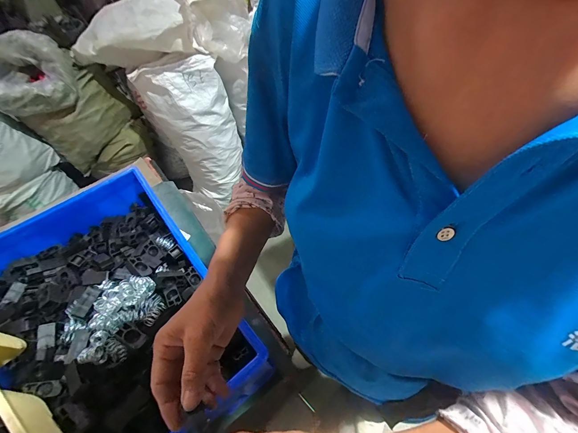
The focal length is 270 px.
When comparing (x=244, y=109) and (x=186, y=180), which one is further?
(x=186, y=180)

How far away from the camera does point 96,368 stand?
336mm

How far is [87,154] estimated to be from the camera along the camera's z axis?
1.452 metres

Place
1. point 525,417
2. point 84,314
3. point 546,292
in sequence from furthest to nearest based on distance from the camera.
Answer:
point 84,314
point 525,417
point 546,292

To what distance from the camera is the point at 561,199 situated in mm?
121

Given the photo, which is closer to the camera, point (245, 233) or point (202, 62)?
point (245, 233)

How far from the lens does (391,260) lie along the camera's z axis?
0.187 metres

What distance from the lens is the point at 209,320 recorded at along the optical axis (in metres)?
0.261

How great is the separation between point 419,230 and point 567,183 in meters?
0.067

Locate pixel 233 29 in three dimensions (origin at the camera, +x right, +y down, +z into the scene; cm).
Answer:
(-23.7, -79.7, 113.3)

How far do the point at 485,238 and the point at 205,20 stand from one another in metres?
1.310

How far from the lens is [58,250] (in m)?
0.511

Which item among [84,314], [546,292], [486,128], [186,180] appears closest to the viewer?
[486,128]

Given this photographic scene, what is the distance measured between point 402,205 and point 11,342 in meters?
0.475

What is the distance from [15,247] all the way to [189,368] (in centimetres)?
47.3

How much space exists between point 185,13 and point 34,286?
3.283 feet

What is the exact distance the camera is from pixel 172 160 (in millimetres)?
2140

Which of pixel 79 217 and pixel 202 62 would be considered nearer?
pixel 79 217

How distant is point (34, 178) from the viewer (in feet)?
3.948

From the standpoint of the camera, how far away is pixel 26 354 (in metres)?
0.382

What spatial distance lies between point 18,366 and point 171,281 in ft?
0.753

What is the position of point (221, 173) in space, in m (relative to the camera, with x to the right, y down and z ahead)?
(-0.410, -0.261, 1.623)

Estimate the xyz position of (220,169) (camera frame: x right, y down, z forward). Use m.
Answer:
(-0.410, -0.284, 1.600)
